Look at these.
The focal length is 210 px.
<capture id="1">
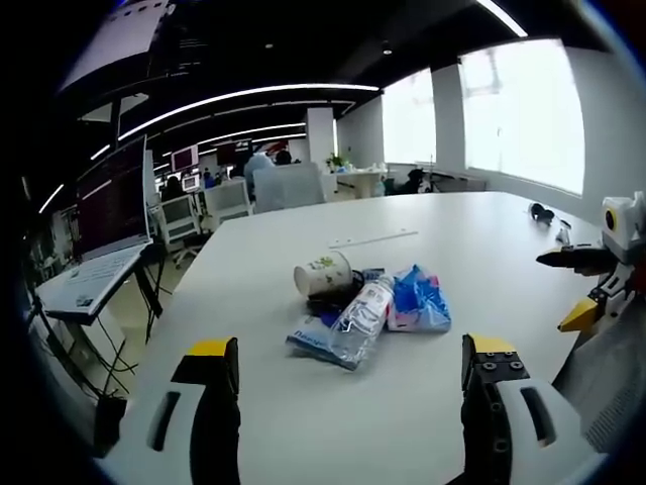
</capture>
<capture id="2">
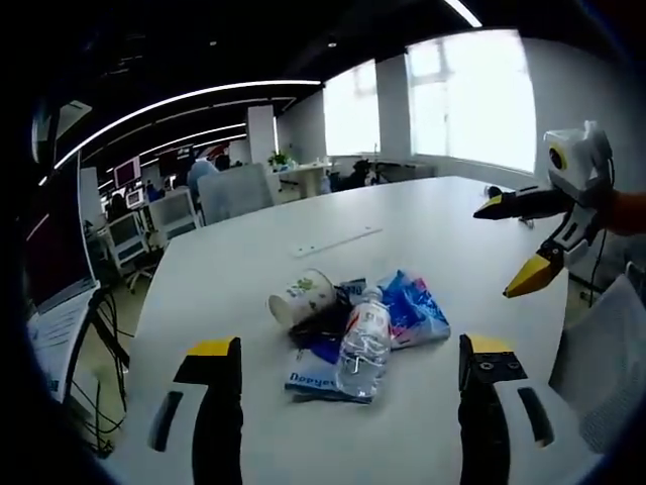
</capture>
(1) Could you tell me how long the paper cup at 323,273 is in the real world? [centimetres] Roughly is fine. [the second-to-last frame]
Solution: 10 centimeters.
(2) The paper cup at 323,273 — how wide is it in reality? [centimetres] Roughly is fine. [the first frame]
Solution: My estimate is 6 centimeters.
